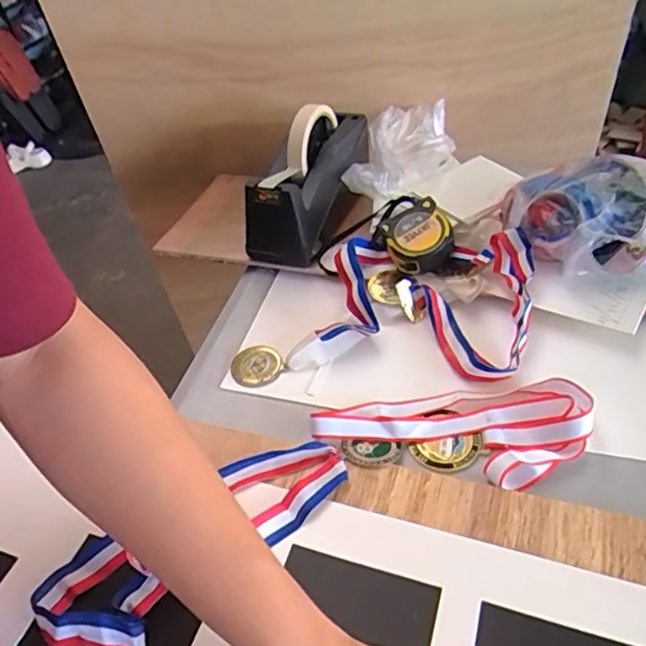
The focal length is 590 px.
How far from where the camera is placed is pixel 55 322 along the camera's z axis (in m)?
0.32

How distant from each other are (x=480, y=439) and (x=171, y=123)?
588 millimetres

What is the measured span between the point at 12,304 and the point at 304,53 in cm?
60.5

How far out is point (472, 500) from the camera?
435mm

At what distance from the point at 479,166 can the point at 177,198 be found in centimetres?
42.4

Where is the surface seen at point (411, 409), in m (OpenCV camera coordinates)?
(0.077, 0.075, 0.511)

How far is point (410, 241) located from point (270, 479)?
0.925ft

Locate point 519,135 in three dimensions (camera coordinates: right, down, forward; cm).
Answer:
(28.5, -27.3, 85.8)

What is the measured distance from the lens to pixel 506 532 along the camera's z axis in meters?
0.42

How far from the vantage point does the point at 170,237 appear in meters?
0.69

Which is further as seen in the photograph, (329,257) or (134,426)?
(329,257)

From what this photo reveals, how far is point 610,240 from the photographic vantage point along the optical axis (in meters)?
0.55

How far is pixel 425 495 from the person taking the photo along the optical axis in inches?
17.51

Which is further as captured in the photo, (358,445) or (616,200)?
(616,200)

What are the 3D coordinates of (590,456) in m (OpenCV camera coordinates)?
(0.211, 0.106, 0.468)

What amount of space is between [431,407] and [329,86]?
0.49 meters

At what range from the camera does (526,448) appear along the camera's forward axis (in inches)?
18.29

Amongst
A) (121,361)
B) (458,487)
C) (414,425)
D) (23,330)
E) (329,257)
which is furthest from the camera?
(329,257)

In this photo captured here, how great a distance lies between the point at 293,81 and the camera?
781 mm

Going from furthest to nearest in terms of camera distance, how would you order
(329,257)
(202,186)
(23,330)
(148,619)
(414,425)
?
1. (202,186)
2. (329,257)
3. (414,425)
4. (148,619)
5. (23,330)

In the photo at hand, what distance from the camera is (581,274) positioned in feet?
1.88

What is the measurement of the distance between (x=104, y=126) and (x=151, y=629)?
0.64m

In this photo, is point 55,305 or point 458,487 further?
point 458,487
